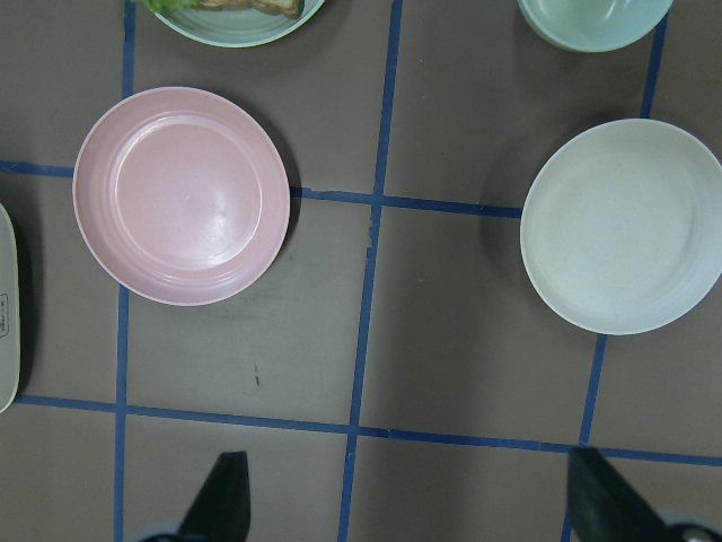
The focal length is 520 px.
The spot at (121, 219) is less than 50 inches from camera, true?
Yes
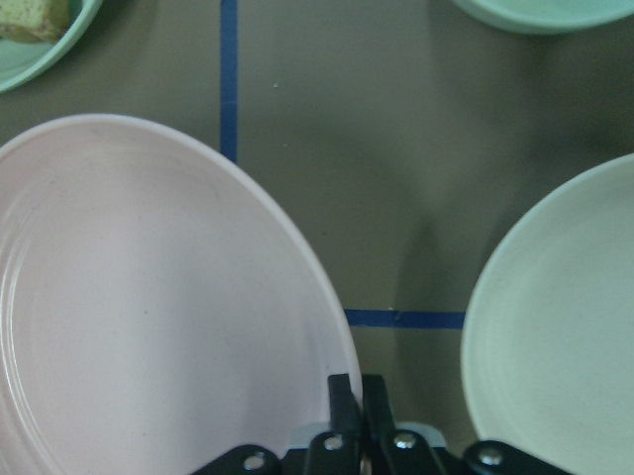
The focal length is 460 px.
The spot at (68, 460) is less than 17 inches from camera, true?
Yes
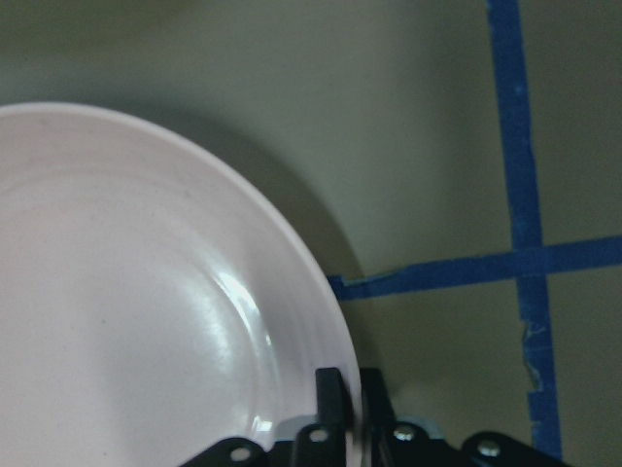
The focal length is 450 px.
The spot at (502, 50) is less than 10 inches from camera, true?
Yes
